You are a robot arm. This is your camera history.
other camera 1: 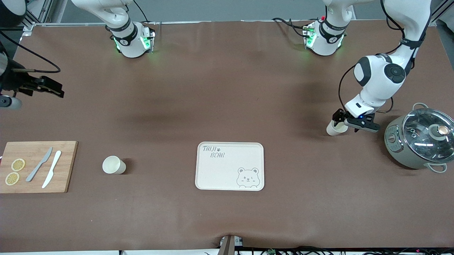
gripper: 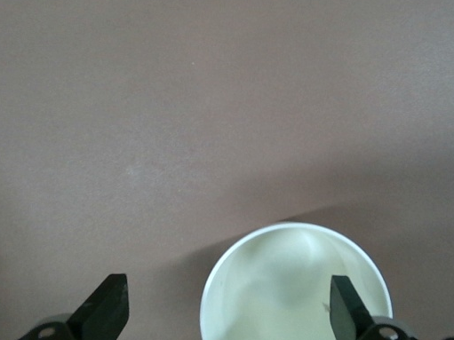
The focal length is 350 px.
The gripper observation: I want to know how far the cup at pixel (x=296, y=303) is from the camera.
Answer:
21.0 centimeters from the camera.
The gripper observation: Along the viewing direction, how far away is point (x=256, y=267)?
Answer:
Maybe 21.4 centimeters.
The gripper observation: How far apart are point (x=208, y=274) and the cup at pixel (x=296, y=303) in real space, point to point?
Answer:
Roughly 5.8 centimeters.
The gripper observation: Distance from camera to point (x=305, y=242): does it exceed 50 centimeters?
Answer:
No
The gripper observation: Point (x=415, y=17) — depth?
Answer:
The camera is 21.2 centimeters from point (x=415, y=17).
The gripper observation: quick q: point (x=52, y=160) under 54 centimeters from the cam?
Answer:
Yes
